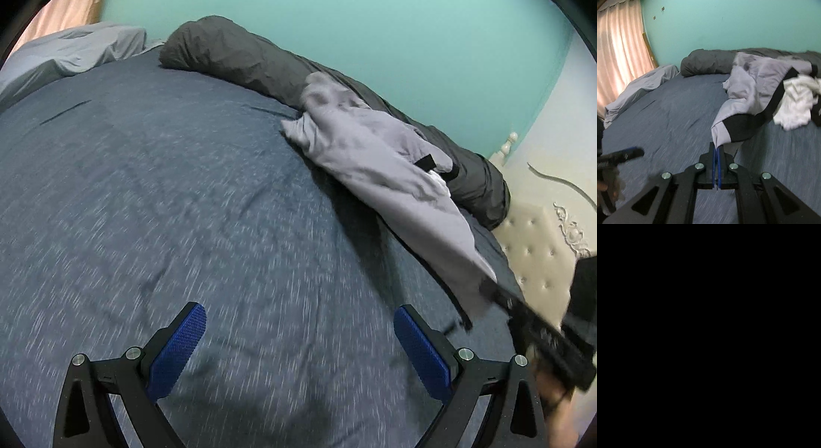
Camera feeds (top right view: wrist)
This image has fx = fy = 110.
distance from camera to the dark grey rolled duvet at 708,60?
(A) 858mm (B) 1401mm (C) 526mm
A
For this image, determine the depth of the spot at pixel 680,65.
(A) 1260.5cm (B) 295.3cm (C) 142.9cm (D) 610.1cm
C
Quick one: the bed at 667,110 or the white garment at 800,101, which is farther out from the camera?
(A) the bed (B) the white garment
A
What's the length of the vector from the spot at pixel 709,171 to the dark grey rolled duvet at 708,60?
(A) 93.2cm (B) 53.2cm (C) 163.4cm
A
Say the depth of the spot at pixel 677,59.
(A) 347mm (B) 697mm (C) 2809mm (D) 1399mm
D
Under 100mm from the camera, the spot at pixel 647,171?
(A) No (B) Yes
A
